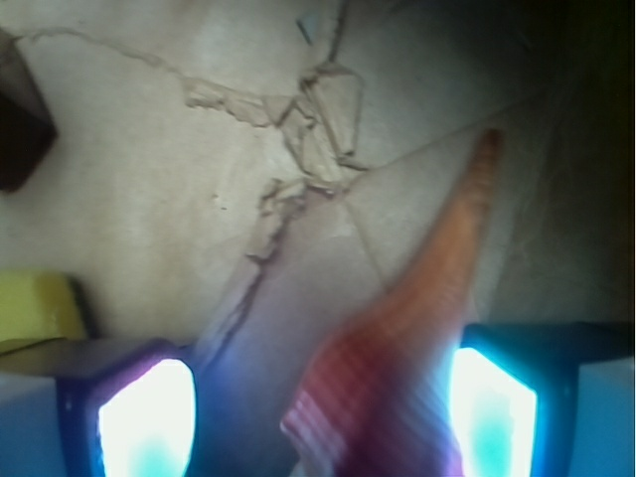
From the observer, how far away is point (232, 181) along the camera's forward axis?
88 millimetres

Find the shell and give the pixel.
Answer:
[437, 299]

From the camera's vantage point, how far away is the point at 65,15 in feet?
0.28

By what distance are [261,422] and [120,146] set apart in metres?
0.08

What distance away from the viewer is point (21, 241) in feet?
0.28

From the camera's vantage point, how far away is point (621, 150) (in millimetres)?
86

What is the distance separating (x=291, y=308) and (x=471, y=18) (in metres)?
0.10

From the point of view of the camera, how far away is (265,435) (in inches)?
3.37

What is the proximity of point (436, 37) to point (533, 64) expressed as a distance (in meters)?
0.03

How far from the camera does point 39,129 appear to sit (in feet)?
0.28

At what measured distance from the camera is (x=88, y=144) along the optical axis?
0.09 meters

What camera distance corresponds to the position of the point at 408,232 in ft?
0.29

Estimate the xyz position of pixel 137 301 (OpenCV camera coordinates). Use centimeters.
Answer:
(-4.5, 1.6, 8.7)

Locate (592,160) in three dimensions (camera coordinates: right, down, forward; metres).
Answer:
(0.084, -0.024, 0.087)

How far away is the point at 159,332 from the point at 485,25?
0.411ft
